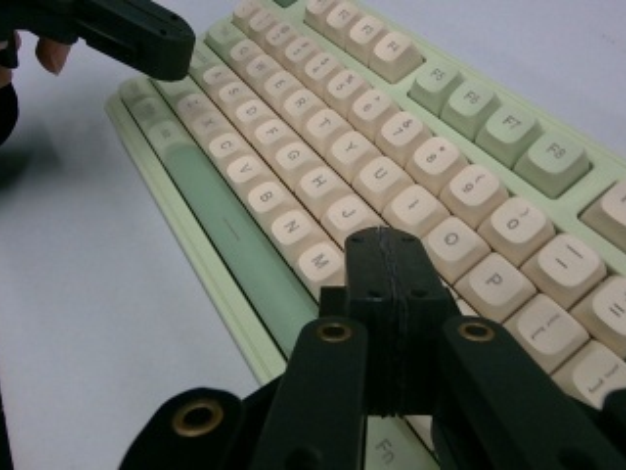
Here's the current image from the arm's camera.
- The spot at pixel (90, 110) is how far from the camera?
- About 28.1 centimetres
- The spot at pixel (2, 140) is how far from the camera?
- About 25.2 centimetres
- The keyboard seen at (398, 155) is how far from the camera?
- About 16.1 centimetres
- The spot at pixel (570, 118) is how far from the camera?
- About 18.7 centimetres
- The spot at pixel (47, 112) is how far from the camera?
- About 29.2 centimetres
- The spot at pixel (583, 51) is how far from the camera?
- About 20.6 centimetres
